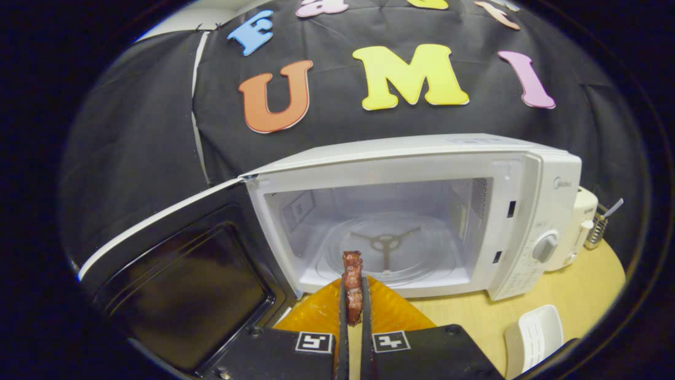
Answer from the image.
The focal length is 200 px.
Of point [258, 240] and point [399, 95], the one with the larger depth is point [399, 95].
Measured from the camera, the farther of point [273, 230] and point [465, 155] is point [273, 230].
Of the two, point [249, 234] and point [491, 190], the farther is point [249, 234].
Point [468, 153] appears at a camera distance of 0.163 m.
